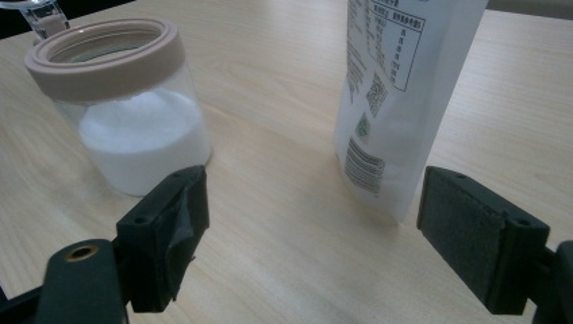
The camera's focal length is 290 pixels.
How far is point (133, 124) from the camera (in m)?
0.162
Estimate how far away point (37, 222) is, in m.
0.190
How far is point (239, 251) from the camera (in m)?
0.167
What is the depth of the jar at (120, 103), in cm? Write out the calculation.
Real size ≈ 6.9 cm
Edge pixels: (76, 126), (187, 70)
Size in pixels = sqrt((187 - 76)^2 + (126 - 70)^2) = 124 px
Distance from the camera = focal length * real size / size in pixels = 290 * 6.9 / 124 = 16.1 cm
